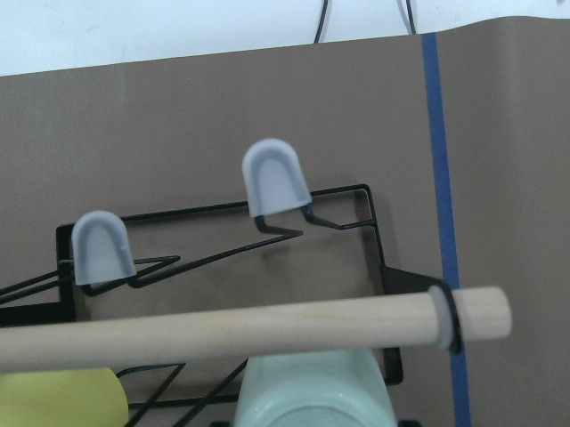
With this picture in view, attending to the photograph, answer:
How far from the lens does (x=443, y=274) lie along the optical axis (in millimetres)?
279

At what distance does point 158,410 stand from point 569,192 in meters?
0.318

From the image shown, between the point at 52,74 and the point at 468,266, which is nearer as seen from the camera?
the point at 468,266

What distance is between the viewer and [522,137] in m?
0.282

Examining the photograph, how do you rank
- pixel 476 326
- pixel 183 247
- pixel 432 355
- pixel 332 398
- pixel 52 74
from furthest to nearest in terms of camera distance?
1. pixel 52 74
2. pixel 183 247
3. pixel 432 355
4. pixel 332 398
5. pixel 476 326

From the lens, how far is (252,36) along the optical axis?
390 mm

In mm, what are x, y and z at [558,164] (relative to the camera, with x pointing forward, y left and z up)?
(277, -184, 34)

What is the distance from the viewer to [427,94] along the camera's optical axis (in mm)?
293

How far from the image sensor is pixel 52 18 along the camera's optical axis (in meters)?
0.426

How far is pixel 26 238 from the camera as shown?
12.38 inches

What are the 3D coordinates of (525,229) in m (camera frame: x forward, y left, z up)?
(0.275, -0.161, -0.010)

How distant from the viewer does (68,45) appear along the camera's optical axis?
1.374ft

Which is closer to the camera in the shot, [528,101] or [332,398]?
[332,398]

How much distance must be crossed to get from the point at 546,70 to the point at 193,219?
26.8 centimetres

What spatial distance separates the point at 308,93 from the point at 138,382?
24.0 cm

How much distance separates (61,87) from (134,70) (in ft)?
0.201

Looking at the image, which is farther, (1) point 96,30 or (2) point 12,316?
(1) point 96,30

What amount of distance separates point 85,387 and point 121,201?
5.96 inches

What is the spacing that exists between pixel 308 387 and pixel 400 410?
0.564ft

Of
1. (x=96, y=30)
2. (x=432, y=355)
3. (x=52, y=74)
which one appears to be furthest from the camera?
(x=96, y=30)

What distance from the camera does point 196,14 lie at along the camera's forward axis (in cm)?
40.1

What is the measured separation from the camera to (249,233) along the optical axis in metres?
0.296

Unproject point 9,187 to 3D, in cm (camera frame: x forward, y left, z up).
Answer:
(32.2, 21.5, 2.2)
